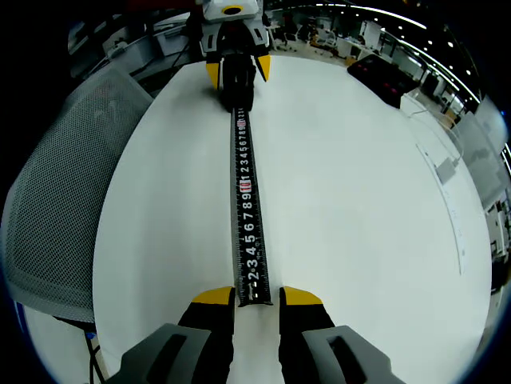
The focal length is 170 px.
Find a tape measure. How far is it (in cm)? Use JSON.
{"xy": [252, 283], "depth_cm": 11.6}
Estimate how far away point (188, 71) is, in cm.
35.5
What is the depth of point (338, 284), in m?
0.128
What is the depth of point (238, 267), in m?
0.124
